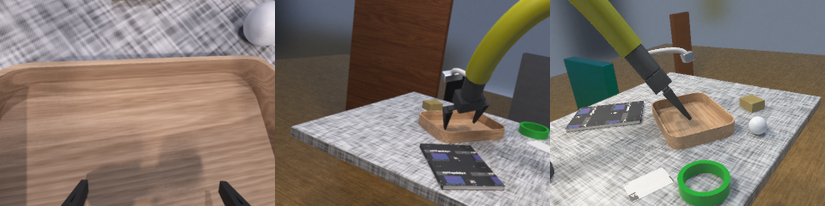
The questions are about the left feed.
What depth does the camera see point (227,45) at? Point (227,45) appears at a camera distance of 7.8 inches.
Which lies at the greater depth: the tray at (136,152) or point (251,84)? In terms of distance to the camera, between the tray at (136,152) and point (251,84) the larger belongs to point (251,84).
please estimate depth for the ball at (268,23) The z-distance from the camera to the ball at (268,23) is 6.8 inches.
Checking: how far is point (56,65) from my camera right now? The estimated depth of point (56,65) from the camera is 4.8 inches.
